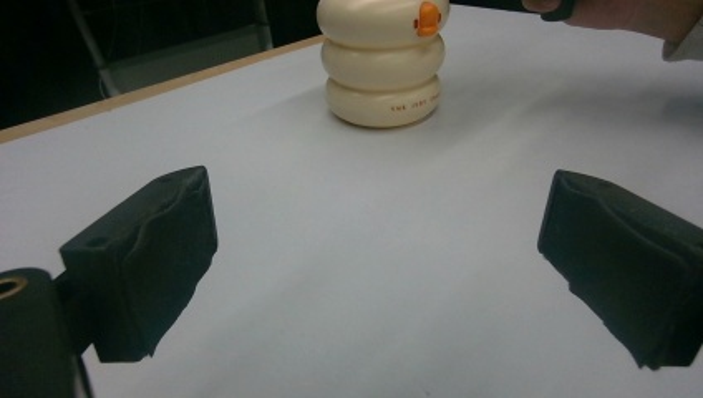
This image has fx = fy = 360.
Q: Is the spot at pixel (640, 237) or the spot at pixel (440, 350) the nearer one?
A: the spot at pixel (640, 237)
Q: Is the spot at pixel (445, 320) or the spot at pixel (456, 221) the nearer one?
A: the spot at pixel (445, 320)
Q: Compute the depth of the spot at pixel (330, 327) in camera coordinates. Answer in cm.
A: 16.1 cm
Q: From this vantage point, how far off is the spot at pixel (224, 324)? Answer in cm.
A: 16.5 cm
